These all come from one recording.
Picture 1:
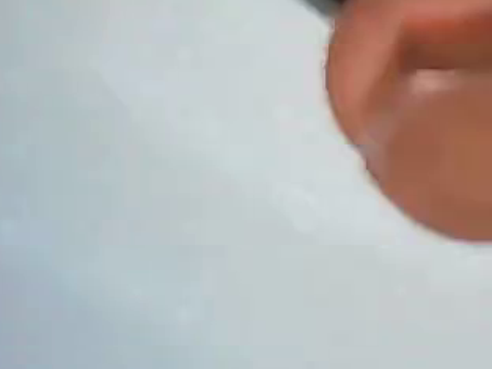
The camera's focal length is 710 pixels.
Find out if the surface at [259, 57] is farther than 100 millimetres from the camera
yep
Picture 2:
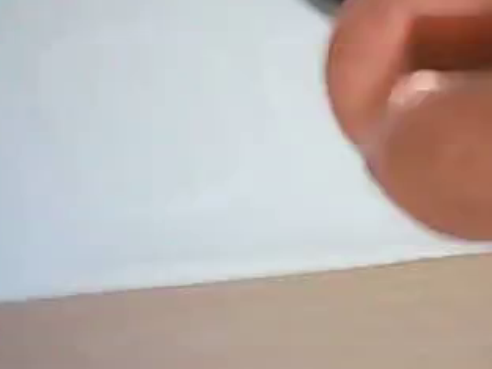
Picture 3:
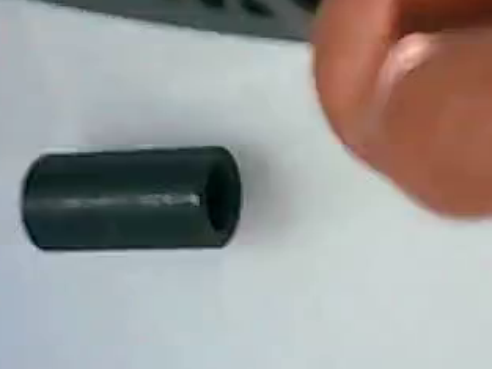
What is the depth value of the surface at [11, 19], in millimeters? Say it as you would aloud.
two hundred forty-six millimetres
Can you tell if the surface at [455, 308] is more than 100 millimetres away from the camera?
yep
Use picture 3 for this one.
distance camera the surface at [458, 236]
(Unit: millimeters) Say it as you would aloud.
two hundred fifty-six millimetres
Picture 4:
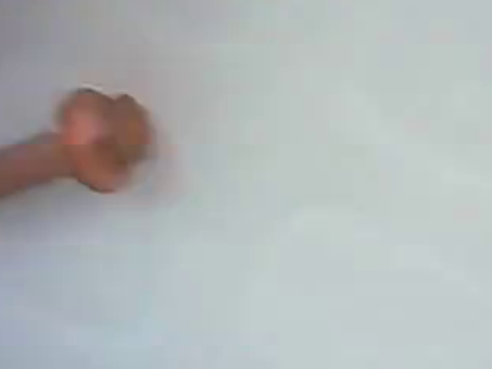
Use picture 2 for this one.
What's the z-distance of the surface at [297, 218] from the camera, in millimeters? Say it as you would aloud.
three hundred seventeen millimetres
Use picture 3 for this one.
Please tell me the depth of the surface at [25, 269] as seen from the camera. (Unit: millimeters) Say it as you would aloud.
two hundred eighteen millimetres
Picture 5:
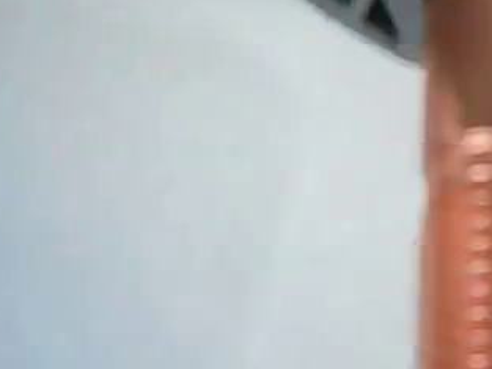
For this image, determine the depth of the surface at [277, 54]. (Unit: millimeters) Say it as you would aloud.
one hundred forty-seven millimetres
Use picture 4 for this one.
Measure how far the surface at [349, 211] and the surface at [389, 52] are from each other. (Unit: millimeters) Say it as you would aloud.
fifty-five millimetres
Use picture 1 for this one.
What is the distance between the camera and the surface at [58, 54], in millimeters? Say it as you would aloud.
one hundred thirty-five millimetres
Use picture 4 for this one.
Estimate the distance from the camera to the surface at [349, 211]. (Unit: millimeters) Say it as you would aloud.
two hundred thirty-four millimetres
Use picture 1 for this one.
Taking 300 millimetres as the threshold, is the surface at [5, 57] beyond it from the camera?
nope
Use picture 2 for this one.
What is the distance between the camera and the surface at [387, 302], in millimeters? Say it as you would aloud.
three hundred thirteen millimetres
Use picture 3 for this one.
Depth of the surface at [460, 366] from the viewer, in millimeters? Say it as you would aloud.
two hundred thirty-nine millimetres
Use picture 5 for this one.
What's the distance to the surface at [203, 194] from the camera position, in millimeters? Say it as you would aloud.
one hundred sixty-one millimetres
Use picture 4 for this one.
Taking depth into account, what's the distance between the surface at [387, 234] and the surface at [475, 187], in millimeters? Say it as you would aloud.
thirty-four millimetres
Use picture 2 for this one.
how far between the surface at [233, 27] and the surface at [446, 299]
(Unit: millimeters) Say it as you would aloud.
one hundred fifty millimetres
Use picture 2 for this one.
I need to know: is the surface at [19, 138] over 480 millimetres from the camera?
nope
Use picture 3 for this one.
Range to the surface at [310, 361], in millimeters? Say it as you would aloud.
two hundred twenty-eight millimetres
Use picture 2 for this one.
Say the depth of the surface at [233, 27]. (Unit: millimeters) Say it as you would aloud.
three hundred three millimetres
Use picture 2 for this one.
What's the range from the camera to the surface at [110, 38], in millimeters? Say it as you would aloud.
three hundred fifteen millimetres
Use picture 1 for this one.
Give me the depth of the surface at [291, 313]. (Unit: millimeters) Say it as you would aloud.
one hundred seventy-nine millimetres
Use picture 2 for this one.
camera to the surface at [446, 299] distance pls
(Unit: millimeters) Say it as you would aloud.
three hundred nine millimetres
